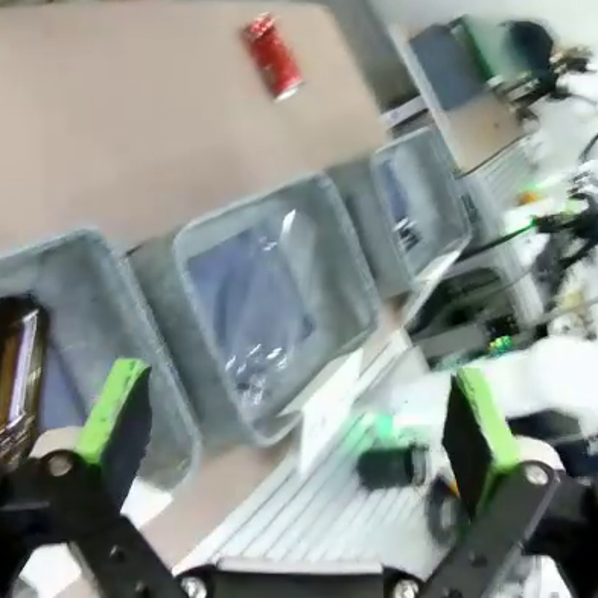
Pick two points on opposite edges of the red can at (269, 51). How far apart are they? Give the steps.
True size ≈ 12.7 cm
Endpoints: (254, 21), (291, 93)
Size in pixels = √((291 - 254)² + (93 - 21)²) = 81 px
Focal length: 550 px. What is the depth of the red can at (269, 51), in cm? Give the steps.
Depth = focal length · true size / size in pixels = 550 · 12.7 / 81 = 86.2 cm
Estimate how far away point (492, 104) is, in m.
2.34
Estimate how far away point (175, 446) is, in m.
0.45
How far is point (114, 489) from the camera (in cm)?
10.9
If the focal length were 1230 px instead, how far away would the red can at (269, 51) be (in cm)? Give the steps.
Depth = focal length · true size / size in pixels = 1230 · 12.7 / 81 = 192.9 cm
